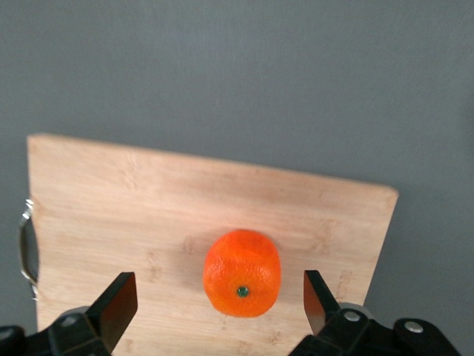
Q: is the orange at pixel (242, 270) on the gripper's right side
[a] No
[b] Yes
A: [b] Yes
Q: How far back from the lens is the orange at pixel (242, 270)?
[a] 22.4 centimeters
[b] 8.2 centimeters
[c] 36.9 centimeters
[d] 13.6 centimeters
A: [a] 22.4 centimeters
